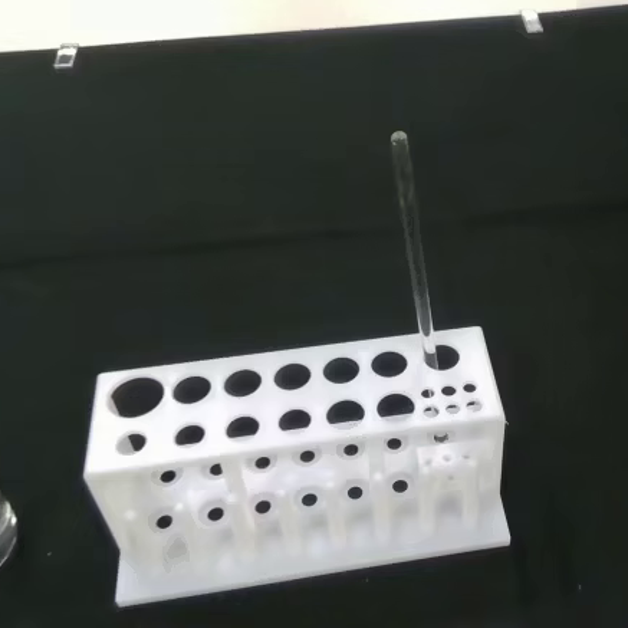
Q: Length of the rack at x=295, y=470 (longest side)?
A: 23 cm
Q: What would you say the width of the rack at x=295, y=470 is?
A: 13 cm
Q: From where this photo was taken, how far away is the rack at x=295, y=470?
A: 51 cm
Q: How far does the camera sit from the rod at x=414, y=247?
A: 46 cm
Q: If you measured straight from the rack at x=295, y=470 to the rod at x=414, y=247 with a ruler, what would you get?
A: 15 cm
